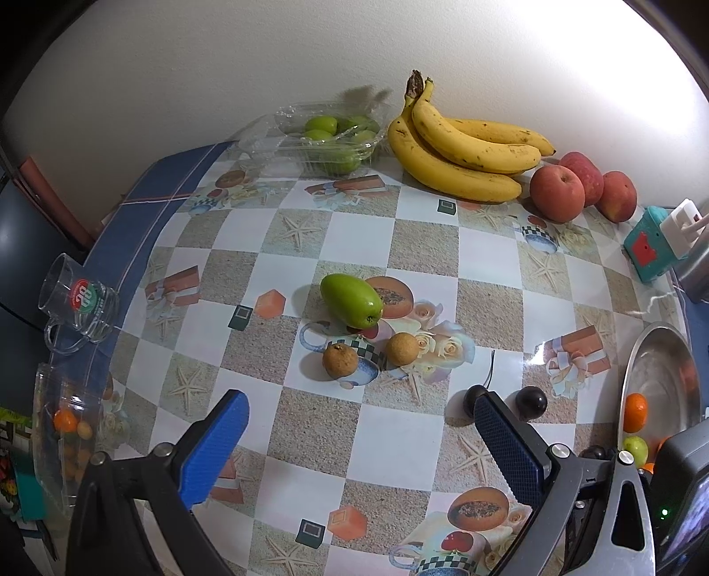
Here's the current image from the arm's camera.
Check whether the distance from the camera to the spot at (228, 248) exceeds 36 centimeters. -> No.
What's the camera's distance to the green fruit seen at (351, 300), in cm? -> 20.5 centimeters.
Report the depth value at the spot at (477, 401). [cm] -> 10.4 centimeters.
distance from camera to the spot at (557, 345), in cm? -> 20.3 centimeters.
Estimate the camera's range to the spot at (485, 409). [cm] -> 9.7 centimeters.
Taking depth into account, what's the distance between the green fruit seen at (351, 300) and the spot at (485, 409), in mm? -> 131 millimeters.
